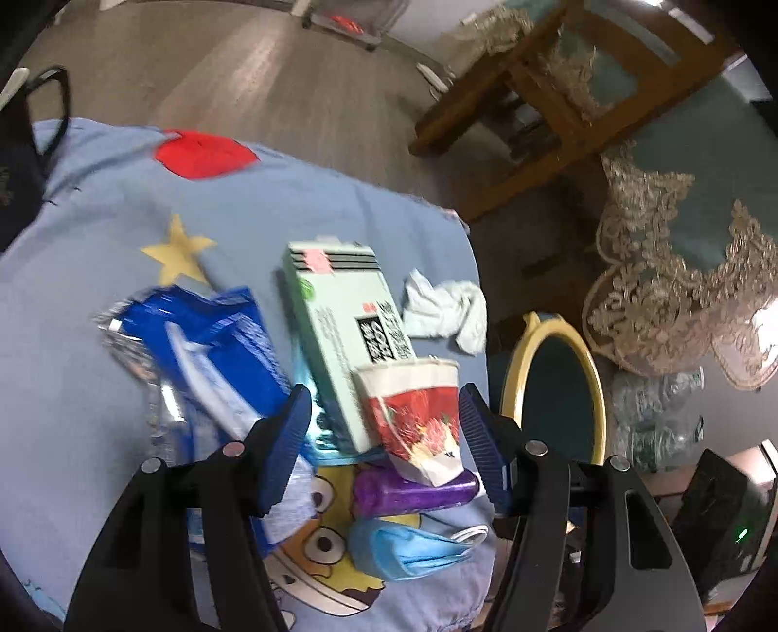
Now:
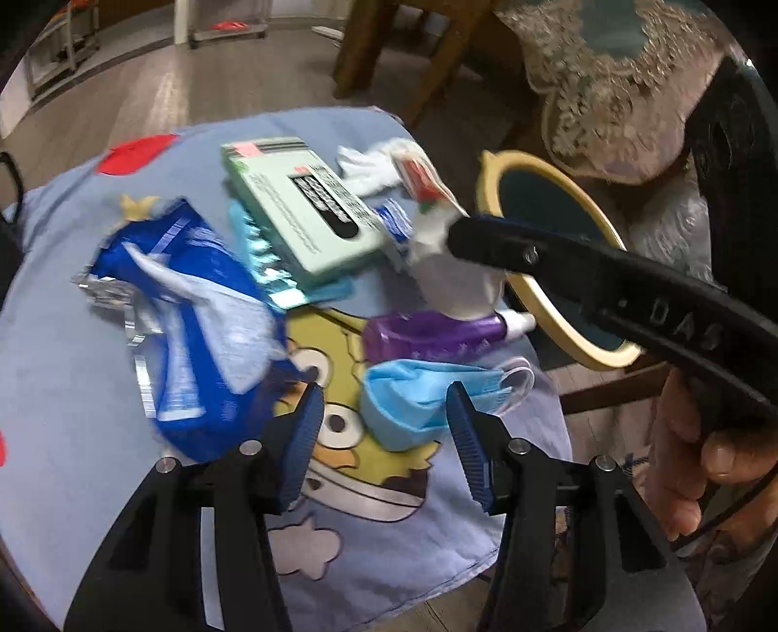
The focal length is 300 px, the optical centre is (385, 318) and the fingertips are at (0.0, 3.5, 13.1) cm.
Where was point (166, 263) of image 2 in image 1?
[206, 354]
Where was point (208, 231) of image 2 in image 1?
[260, 332]
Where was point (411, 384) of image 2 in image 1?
[402, 542]
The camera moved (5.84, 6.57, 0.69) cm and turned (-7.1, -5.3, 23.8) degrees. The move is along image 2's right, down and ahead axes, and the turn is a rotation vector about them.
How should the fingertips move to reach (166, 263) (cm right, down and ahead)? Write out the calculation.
In image 1: (206, 354)
Lens distortion: too large to triangulate
Depth by eye: about 13.5 cm
Right of the camera: about -12.4 cm
Down from the camera: about -3.1 cm
From the fingertips = (right, down, depth) - fingertips = (-12.4, -3.1, 13.5) - (0.0, 3.5, 13.1) = (-12.4, -6.6, 0.4) cm
Would closing now pinch that exact spot? no
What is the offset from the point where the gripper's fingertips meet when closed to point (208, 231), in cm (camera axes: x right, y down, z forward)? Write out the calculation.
In image 1: (260, 332)
Lens distortion: too large to triangulate
Depth by eye: about 15.5 cm
Right of the camera: about -10.8 cm
Down from the camera: about -5.3 cm
From the fingertips = (right, down, depth) - fingertips = (-10.8, -5.3, 15.5) - (0.0, 3.5, 13.1) = (-10.8, -8.8, 2.4) cm
Would closing now pinch that exact spot? no
